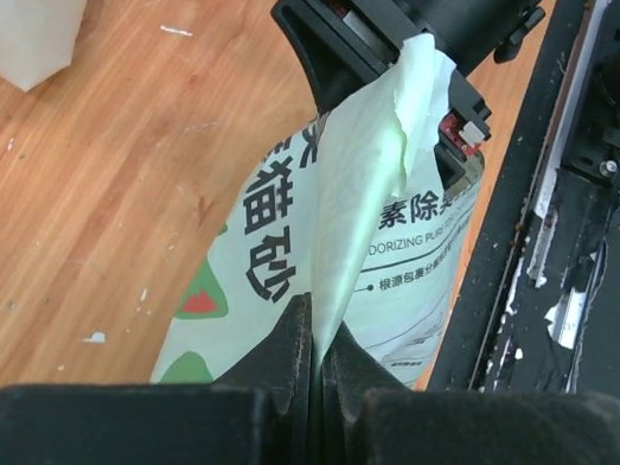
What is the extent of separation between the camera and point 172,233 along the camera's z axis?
34.1cm

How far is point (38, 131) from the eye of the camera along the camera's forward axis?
352 mm

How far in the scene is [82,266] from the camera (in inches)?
12.83

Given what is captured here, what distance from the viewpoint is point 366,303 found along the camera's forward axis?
164 millimetres

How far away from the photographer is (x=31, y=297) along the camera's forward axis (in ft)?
1.036

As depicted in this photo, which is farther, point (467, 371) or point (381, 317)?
point (467, 371)

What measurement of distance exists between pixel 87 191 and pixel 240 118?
12.8cm

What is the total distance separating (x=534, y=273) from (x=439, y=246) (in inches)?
9.34

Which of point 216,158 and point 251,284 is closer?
point 251,284

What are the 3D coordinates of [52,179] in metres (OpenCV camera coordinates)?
(-0.188, -0.038, 0.342)

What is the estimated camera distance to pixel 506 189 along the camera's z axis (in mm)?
398

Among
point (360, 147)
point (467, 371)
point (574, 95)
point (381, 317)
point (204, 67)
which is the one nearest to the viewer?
point (360, 147)

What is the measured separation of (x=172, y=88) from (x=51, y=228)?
14.1 cm

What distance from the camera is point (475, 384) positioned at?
0.339 m

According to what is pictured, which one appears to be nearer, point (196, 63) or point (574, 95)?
point (196, 63)

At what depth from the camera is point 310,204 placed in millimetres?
167

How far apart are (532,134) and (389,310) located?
0.330 m

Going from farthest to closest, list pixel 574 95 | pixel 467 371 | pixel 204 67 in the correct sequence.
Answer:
1. pixel 574 95
2. pixel 204 67
3. pixel 467 371

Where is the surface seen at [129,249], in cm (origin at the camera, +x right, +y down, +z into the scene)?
(-12.9, 1.3, 33.3)

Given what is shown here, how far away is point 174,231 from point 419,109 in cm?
25.1

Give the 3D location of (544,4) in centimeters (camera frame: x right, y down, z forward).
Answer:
(22.9, -22.3, 45.3)

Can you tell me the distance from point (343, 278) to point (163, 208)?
0.849 feet

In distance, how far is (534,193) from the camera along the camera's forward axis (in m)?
0.394
